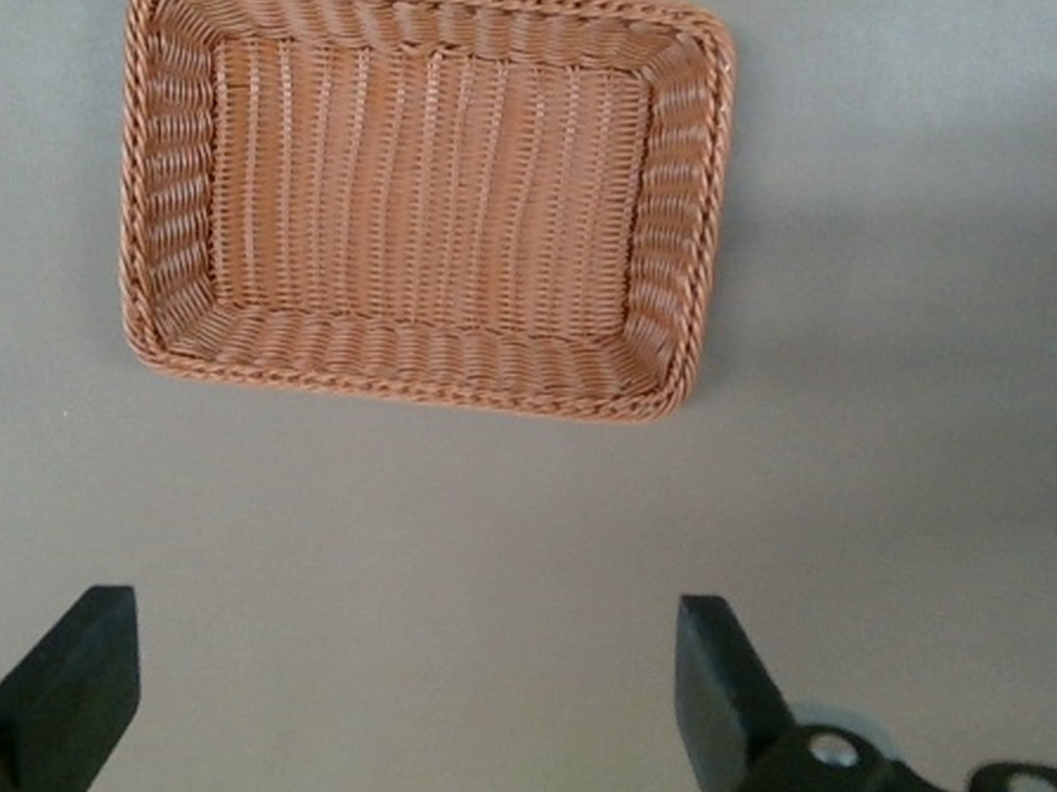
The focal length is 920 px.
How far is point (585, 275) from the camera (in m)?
0.59
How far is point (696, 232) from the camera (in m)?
0.53
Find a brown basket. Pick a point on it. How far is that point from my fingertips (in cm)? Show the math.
Where the fingertips would meet: at (408, 645), depth ≈ 16.4 cm
Brown basket: at (407, 183), depth ≈ 58.6 cm
Ahead = object depth - fingertip depth = 58.6 - 16.4 = 42.2 cm
Right of the fingertips ≈ -2.7 cm
Down from the fingertips ≈ -13.6 cm
Distance = √(ahead² + right² + down²) = √(42.2² + (-2.7)² + (-13.6)²) = 44.4 cm
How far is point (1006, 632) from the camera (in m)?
0.63
